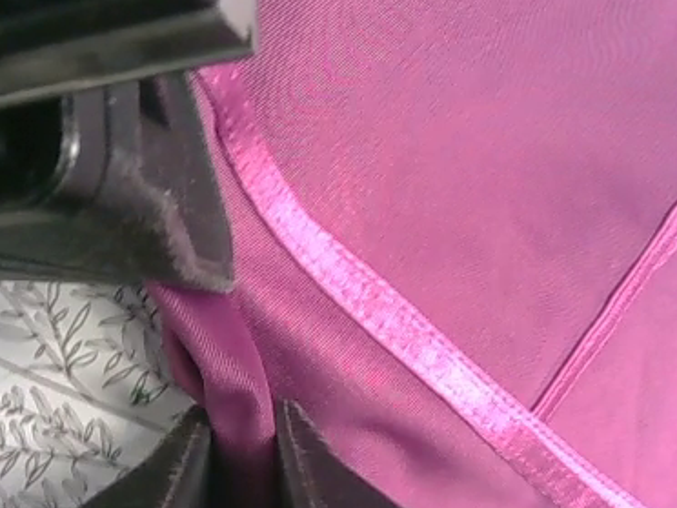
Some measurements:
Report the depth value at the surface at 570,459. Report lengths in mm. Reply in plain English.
Looking through the camera, the surface at 570,459 is about 194 mm away.
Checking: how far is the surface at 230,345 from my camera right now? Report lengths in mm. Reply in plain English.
The surface at 230,345 is at a depth of 136 mm.
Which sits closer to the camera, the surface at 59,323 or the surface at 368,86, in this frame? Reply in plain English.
Measured from the camera, the closer of the surface at 59,323 and the surface at 368,86 is the surface at 59,323.
